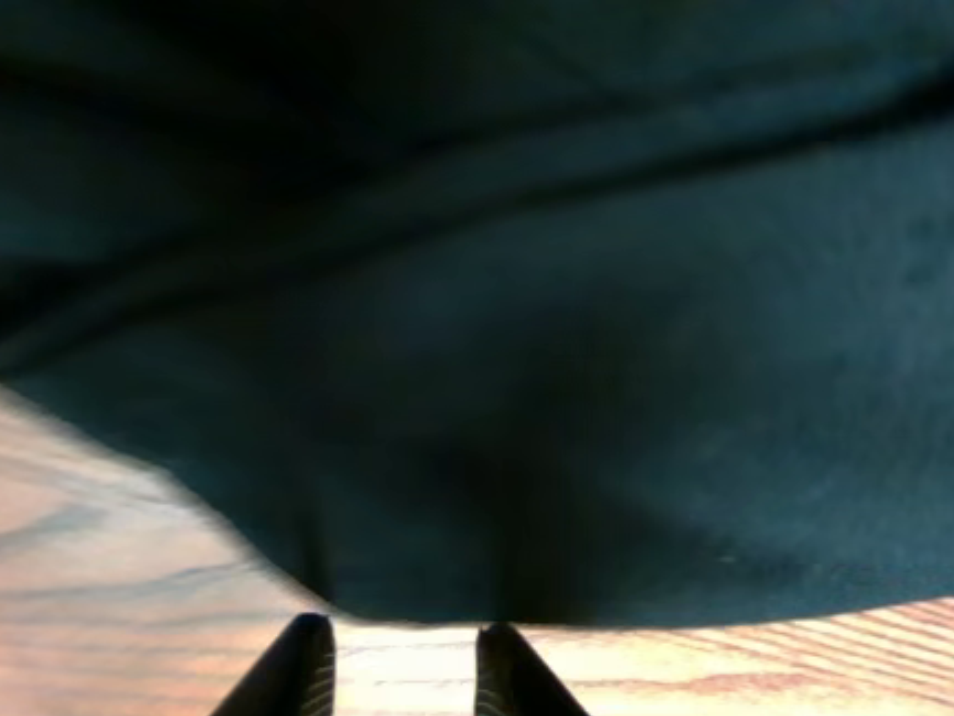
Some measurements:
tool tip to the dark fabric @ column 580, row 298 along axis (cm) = 2
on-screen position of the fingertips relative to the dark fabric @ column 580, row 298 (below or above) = below
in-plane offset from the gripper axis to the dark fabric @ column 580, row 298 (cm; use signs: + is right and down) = 2, -4
